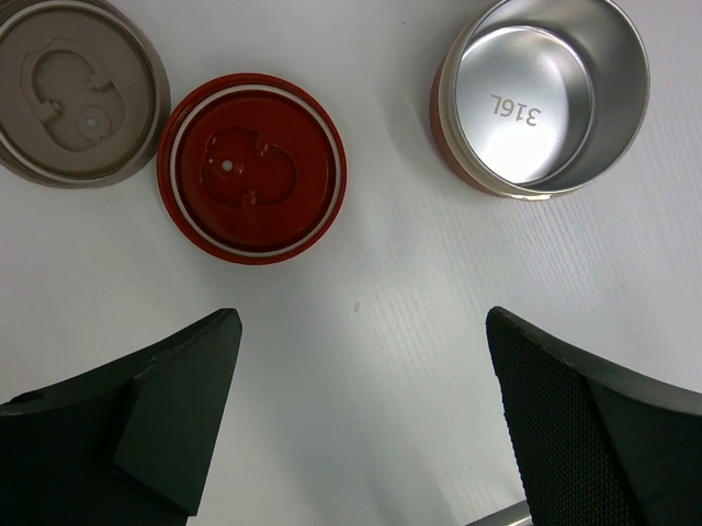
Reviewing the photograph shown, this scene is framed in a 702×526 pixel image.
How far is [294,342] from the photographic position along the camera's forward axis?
11.79 inches

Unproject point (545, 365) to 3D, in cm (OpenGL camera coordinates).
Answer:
(4.5, -2.4, -10.1)

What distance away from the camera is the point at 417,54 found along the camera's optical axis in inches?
10.75

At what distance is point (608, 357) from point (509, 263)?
0.11 metres

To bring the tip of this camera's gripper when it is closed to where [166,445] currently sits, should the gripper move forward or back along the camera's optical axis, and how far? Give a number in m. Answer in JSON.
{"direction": "back", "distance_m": 0.054}

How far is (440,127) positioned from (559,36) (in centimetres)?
10.2

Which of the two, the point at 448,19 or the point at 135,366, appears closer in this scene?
the point at 135,366

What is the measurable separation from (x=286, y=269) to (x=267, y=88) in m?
0.12

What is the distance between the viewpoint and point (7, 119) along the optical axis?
26.2 cm

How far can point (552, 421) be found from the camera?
0.10 meters

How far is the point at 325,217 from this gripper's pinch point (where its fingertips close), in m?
0.14

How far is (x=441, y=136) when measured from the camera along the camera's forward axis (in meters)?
0.26

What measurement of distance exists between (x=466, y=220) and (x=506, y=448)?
6.90 inches

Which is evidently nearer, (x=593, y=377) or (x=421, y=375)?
(x=593, y=377)

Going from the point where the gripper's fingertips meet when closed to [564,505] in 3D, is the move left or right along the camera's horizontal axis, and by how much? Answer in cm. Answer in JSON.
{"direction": "right", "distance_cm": 4.4}

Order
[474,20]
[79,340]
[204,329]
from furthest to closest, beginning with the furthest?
[79,340]
[474,20]
[204,329]

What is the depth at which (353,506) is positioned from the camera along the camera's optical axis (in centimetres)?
32.1

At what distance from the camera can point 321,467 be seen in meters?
0.32

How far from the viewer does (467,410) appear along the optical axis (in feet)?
1.03

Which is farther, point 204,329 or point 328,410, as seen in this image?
point 328,410

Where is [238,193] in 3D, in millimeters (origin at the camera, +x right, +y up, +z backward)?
(-77, 46, -279)

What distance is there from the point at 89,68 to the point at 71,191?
0.08 meters

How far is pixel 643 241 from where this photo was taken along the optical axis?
0.30m

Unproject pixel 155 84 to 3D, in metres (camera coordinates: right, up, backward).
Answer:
(-0.124, 0.110, -0.261)

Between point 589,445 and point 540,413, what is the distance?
0.02 meters

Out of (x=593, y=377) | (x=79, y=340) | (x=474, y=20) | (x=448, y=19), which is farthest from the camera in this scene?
(x=79, y=340)

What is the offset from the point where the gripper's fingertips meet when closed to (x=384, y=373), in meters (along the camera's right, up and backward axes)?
(0.019, -0.059, -0.157)
